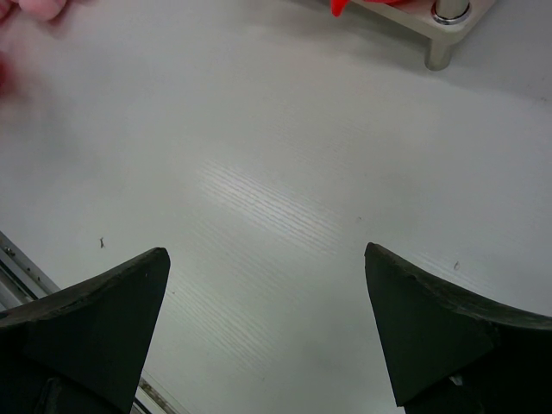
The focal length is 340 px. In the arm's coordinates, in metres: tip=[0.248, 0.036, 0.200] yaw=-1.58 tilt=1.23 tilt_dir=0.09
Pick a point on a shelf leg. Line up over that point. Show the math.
Shelf leg: pixel (444, 47)
Where the gripper would land: (322, 293)
Offset right in the image ≈ 0.131 m
Offset up in the image ≈ 0.214 m
Image right, in the arm's axes = (cos(yaw), sin(yaw)) = (cos(-1.58), sin(-1.58)) = (-0.009, -1.000)
Image up, in the arm's axes = (-sin(yaw), cos(yaw)) = (1.000, -0.009)
Move = offset right × image right + offset up × image up = 0.131 × (-0.009, -1.000) + 0.214 × (1.000, -0.009) = (0.213, -0.133) m
New position = tip + move = (0.248, 0.036) + (0.213, -0.133) = (0.461, -0.097) m
Length of the move = √(0.213² + (-0.133)²) = 0.251 m
Already lined up (within 0.02 m)? 0.251 ≥ 0.02, so no
